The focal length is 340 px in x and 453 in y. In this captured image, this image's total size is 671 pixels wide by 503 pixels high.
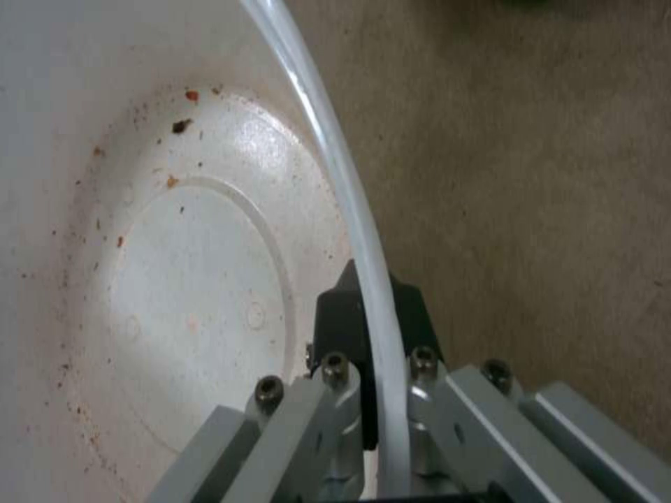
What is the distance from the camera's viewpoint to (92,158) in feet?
0.639

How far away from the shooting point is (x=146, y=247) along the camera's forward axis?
204mm

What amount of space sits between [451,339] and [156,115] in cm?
63.2

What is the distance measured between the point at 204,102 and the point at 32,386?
156 mm

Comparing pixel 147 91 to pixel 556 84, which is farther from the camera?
pixel 556 84

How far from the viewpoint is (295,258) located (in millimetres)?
188

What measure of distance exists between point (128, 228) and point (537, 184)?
626 mm

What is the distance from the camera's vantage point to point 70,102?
179 mm

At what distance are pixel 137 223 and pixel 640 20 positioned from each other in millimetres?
703

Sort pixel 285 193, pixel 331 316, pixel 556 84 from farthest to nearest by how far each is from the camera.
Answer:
pixel 556 84 → pixel 285 193 → pixel 331 316

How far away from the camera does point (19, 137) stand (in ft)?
0.576

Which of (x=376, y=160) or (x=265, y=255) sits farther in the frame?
(x=376, y=160)

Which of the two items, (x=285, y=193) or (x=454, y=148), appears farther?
(x=454, y=148)

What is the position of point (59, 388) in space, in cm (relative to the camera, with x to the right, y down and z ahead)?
(-16.2, 5.8, 20.1)

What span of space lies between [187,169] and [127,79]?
1.77 inches

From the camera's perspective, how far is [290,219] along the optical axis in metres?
0.187

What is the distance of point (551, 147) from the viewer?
58.2cm

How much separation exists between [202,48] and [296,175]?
0.211 feet

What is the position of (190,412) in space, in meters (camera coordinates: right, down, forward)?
(-0.085, 0.069, 0.200)

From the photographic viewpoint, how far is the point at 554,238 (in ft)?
1.967

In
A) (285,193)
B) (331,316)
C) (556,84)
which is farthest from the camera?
(556,84)

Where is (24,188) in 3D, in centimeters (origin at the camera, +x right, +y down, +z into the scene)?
(-16.8, -2.7, 18.3)

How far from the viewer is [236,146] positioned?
0.188 metres
